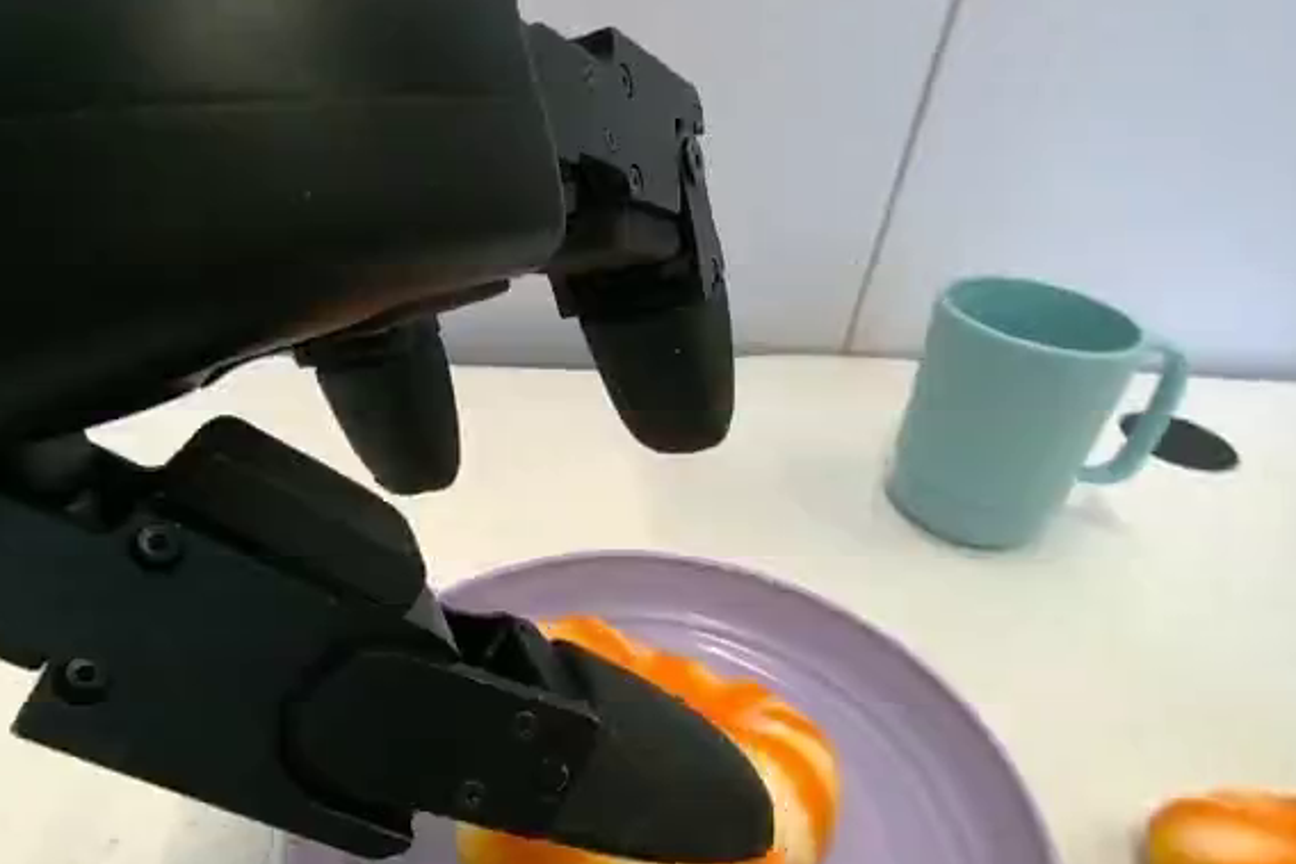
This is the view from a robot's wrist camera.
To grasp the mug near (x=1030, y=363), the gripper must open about 10.3cm.
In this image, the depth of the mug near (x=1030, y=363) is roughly 33.0cm.
